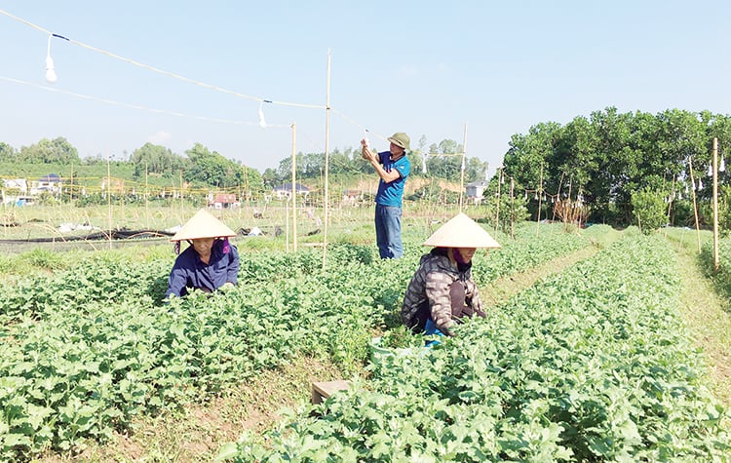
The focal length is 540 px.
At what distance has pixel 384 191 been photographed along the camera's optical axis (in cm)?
832

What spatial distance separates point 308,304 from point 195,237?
5.09 feet

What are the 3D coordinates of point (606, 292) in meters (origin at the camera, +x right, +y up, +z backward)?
(2.51, -0.64, -5.62)

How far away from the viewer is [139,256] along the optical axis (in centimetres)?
1080

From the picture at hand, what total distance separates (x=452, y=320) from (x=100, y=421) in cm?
268

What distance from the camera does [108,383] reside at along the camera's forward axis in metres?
3.01

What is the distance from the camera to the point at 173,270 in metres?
5.55

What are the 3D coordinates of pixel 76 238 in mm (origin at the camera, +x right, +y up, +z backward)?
(-8184, -193, -15281)

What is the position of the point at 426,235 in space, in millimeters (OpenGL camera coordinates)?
(1879, -120, -16641)

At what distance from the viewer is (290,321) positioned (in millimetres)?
4500

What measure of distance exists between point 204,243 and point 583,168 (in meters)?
32.1

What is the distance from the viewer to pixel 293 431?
2244 mm

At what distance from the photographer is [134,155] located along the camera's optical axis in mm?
72625

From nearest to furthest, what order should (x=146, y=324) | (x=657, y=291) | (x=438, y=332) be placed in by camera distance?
1. (x=146, y=324)
2. (x=438, y=332)
3. (x=657, y=291)

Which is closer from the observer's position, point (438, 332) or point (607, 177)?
point (438, 332)

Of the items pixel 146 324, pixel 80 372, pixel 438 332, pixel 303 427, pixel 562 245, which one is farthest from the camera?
pixel 562 245

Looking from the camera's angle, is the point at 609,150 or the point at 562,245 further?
the point at 609,150

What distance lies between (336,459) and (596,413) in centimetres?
133

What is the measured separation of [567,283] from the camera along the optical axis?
6180 mm

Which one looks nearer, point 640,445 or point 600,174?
point 640,445

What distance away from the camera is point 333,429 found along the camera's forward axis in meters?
2.38

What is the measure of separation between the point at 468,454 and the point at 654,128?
112 feet

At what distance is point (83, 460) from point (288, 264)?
16.6ft
